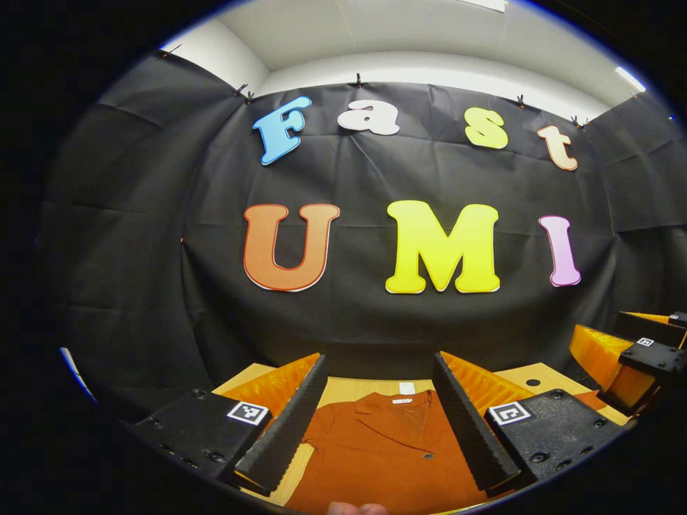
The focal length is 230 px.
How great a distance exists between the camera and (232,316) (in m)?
0.719

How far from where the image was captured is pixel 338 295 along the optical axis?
25.73 inches

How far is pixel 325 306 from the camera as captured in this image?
659 mm

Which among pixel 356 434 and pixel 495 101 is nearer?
pixel 356 434

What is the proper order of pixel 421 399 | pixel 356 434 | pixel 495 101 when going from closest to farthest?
1. pixel 356 434
2. pixel 421 399
3. pixel 495 101

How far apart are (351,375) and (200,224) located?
79.8 cm

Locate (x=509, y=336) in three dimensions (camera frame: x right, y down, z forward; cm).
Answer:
(52.9, 30.0, 56.2)

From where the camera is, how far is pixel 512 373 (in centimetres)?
52.9

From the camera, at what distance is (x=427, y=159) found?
2.110 ft

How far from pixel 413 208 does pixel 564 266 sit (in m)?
0.612

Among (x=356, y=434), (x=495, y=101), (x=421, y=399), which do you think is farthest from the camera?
(x=495, y=101)

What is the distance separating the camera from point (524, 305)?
547mm

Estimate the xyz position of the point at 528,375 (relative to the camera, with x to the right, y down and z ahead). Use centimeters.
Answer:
(60.3, 46.5, 48.5)

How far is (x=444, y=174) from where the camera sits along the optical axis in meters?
0.630

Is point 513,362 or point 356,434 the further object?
point 513,362

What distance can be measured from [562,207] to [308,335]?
1.052 metres

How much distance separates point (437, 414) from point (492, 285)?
0.456 m

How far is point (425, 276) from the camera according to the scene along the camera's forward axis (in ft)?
2.021

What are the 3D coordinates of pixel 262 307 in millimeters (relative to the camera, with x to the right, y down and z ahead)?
(-265, 178, 688)

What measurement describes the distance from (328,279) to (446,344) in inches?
16.73

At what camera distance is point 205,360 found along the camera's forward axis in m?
0.698

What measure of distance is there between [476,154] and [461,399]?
0.826 m
